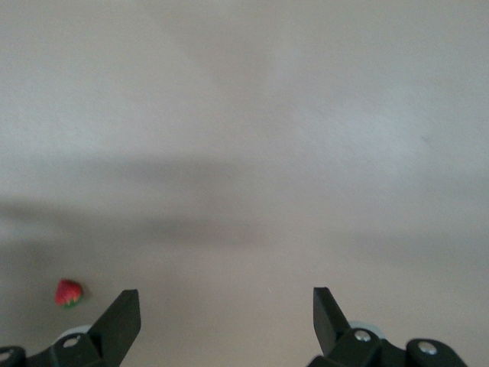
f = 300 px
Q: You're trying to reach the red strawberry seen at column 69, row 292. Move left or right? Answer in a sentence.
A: Compared with the jaws, the red strawberry seen at column 69, row 292 is off to the left.
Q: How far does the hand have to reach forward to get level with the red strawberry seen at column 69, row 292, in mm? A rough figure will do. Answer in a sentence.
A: Along where the gripper points, the separation between its tips and the red strawberry seen at column 69, row 292 is 232 millimetres.
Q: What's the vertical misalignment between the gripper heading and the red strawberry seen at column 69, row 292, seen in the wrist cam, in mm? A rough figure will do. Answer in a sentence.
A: The up/down move of the end effector in its own frame that lines it up with the red strawberry seen at column 69, row 292 is 117 millimetres down.
